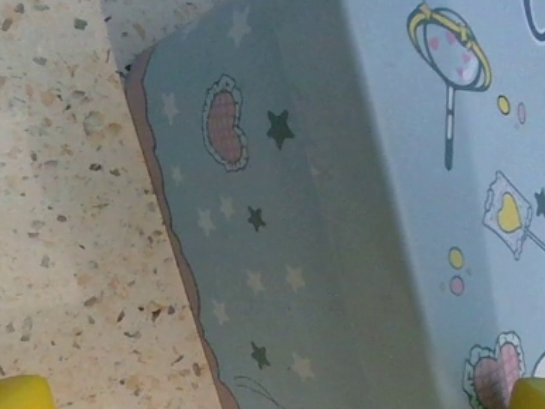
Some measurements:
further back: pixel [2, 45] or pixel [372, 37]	pixel [2, 45]
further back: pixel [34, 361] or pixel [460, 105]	pixel [34, 361]
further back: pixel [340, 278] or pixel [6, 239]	pixel [6, 239]
